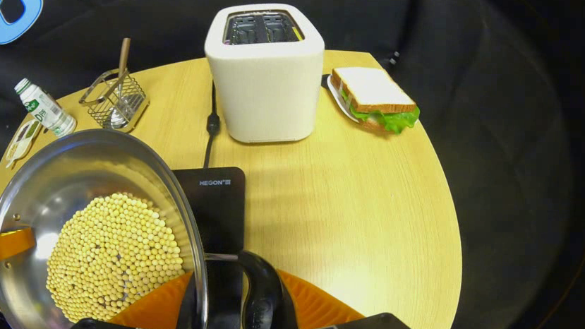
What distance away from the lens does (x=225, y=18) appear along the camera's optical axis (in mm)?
248

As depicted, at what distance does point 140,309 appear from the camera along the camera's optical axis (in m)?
0.067

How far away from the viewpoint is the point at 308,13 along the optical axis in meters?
0.513

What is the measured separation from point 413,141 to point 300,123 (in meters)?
0.203

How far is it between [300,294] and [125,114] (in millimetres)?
405

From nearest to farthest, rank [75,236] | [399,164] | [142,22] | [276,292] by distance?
1. [276,292]
2. [75,236]
3. [399,164]
4. [142,22]

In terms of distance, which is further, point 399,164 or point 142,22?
point 142,22

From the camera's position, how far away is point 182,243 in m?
0.158

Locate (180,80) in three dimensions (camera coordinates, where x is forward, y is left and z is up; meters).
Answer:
(0.420, 0.232, 0.214)

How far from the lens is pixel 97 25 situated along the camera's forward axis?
1.081ft

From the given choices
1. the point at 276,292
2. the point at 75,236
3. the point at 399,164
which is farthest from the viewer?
the point at 399,164

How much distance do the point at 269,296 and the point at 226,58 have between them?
0.218 m

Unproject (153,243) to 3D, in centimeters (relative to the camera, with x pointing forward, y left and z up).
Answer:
(15.9, 11.8, -8.0)

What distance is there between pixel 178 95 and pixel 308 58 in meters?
0.312

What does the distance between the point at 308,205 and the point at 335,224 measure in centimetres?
4.3

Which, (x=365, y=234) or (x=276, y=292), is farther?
(x=365, y=234)

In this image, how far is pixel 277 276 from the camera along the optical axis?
12.1cm

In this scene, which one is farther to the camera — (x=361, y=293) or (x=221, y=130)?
(x=221, y=130)

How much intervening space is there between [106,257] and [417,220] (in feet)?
1.219

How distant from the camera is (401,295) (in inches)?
8.49

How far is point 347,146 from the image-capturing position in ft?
1.084

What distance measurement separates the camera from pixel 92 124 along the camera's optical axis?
34.9 cm

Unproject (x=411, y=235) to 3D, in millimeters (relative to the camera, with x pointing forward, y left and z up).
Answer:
(259, -166, -100)
